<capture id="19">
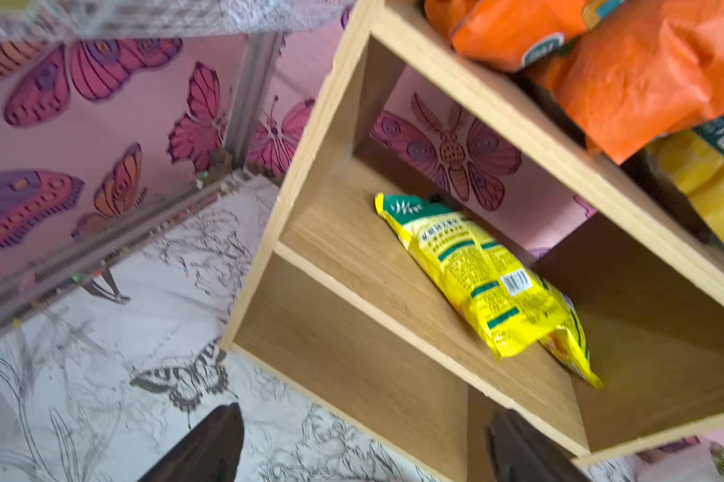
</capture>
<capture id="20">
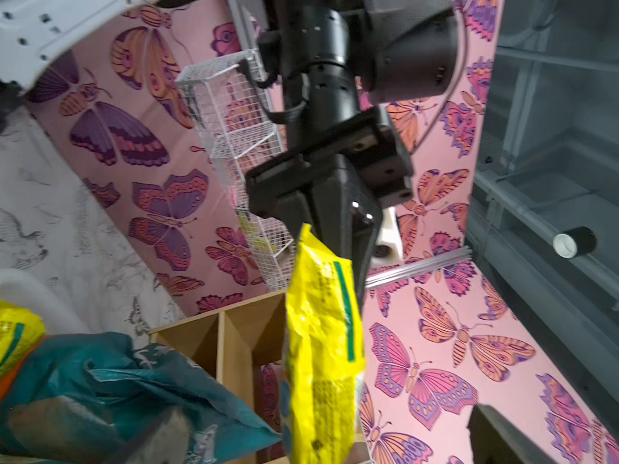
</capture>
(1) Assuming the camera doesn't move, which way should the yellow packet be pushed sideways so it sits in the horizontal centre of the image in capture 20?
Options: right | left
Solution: right
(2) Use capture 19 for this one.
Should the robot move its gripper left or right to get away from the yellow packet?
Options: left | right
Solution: left
